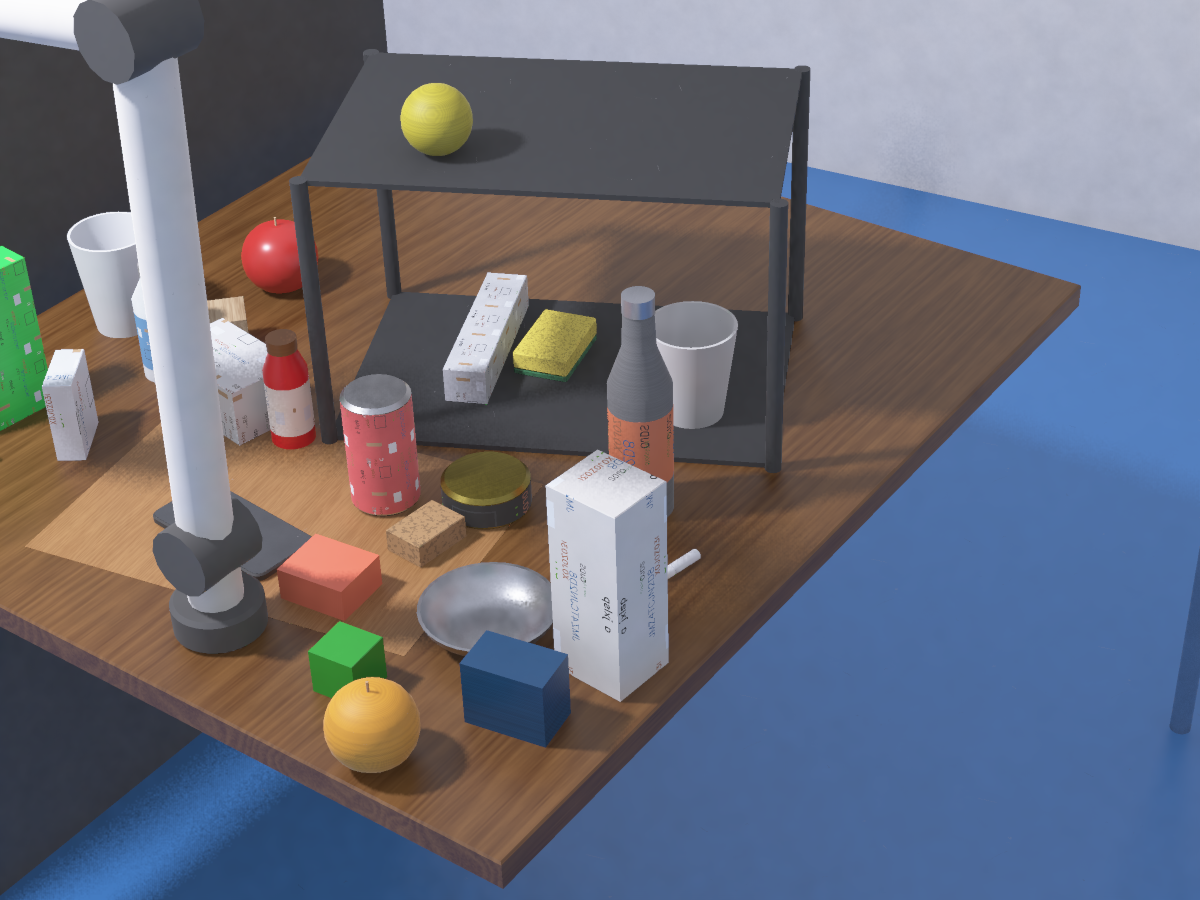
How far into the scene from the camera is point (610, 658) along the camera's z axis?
175.3cm

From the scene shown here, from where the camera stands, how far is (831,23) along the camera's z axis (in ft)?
13.261

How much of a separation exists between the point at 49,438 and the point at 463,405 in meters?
0.415

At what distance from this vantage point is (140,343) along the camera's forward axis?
218.4cm

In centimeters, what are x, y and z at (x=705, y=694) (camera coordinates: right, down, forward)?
(14.7, 34.0, 295.1)

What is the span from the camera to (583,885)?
266.3 cm

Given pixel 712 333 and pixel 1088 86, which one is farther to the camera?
pixel 1088 86

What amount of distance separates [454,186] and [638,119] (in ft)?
0.692

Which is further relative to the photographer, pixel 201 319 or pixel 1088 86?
pixel 1088 86

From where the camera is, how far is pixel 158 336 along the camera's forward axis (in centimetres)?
166.6

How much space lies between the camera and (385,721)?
1.671 meters

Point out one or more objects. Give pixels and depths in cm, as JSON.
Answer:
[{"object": "ball", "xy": [436, 119], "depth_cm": 192.5}, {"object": "can", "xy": [487, 489], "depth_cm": 196.7}]

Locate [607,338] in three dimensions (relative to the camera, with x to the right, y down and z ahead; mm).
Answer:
(8, -118, 2235)

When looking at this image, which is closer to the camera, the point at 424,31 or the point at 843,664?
the point at 843,664

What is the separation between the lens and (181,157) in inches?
62.32

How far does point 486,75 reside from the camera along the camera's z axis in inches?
83.14

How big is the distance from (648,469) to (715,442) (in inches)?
5.94

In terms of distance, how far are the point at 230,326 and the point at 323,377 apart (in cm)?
16.8
